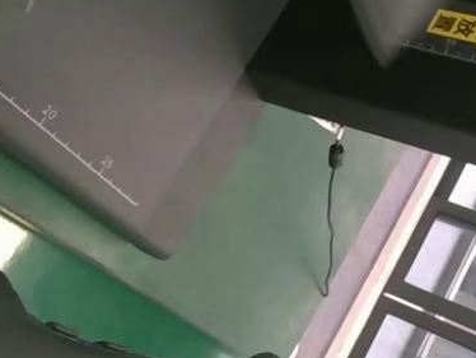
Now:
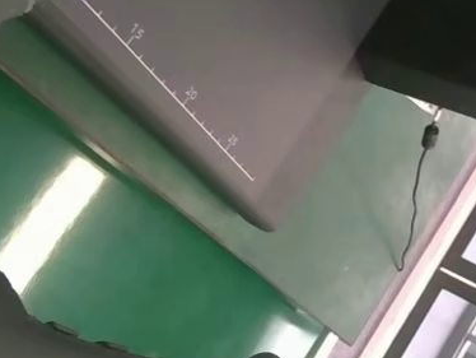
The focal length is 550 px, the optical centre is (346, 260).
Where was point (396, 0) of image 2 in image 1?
[285, 19]
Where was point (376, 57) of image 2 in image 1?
[266, 76]
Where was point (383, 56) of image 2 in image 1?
[274, 74]
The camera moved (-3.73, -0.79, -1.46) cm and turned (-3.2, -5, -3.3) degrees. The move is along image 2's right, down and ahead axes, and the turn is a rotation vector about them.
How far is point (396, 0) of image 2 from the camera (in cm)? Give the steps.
Same point in image 1: (285, 19)
Lens distortion: small
With the camera's turn undone = (285, 19) rotated by (3.2, 5, 3.3) degrees = (347, -19)
Shift in x = 347 - 396 = -49 px
Pixels from centre = 347 - 346 = 1 px
Depth = (focal length × move right - pixels from centre × move ahead) / shift = (550 × (-3.73) - 1 × (-1.46)) / (-49) = (-2051.5 - (-1.46)) / (-49) = -2050.04 / (-49) = 41.8 cm
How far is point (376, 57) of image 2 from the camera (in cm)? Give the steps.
Same point in image 1: (266, 76)
Lens distortion: small
With the camera's turn undone = (266, 76) rotated by (3.2, 5, 3.3) degrees = (325, 40)
Shift in x = 325 - 376 = -51 px
Pixels from centre = 325 - 346 = -21 px
Depth = (focal length × move right - pixels from centre × move ahead) / shift = (550 × (-3.73) - (-21) × (-1.46)) / (-51) = (-2051.5 - 30.66) / (-51) = -2082.16 / (-51) = 40.8 cm
